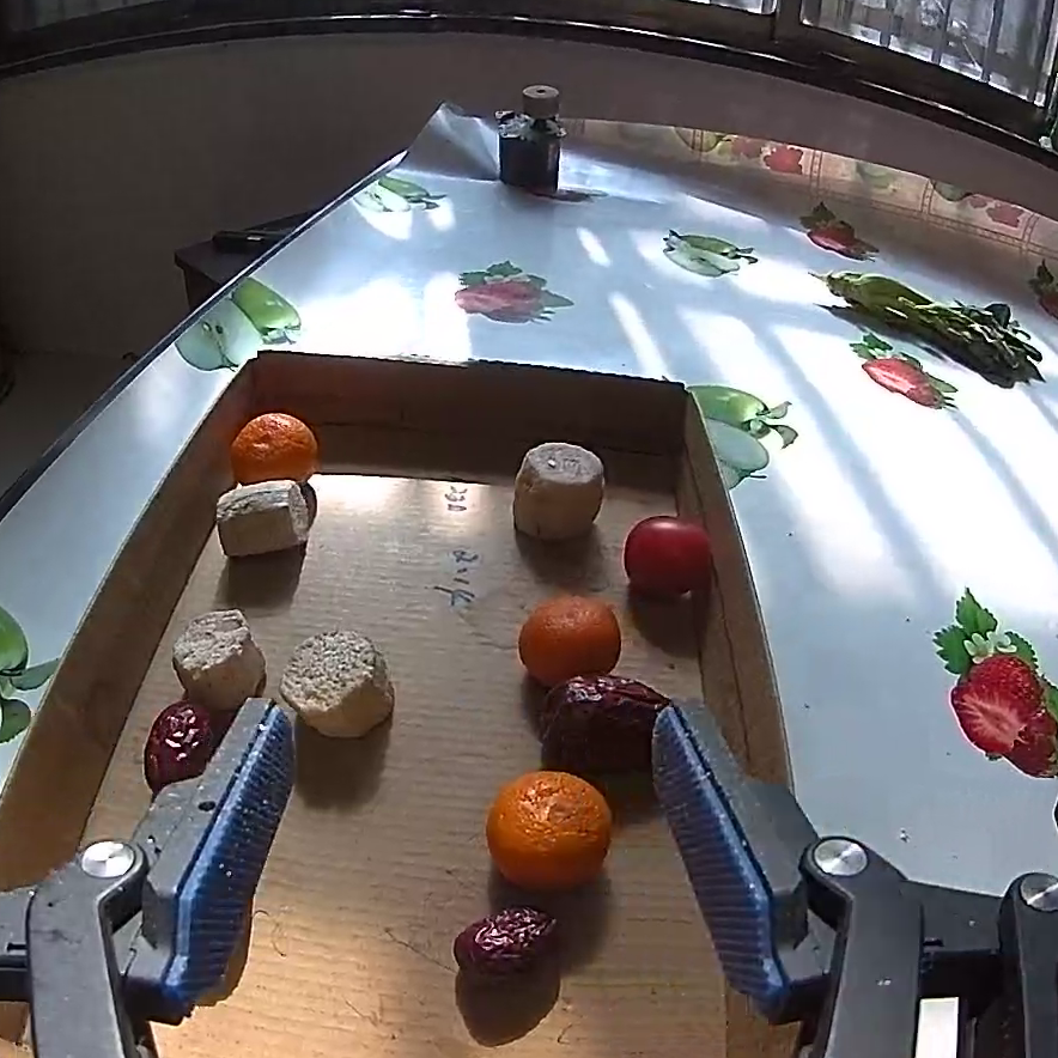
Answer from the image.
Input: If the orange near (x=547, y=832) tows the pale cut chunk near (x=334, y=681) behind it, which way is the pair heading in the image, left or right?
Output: Right
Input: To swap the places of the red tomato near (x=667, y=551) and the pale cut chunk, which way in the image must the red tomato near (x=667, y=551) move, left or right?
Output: Left
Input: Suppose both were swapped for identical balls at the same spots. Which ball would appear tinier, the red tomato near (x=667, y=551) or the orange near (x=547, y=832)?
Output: The red tomato
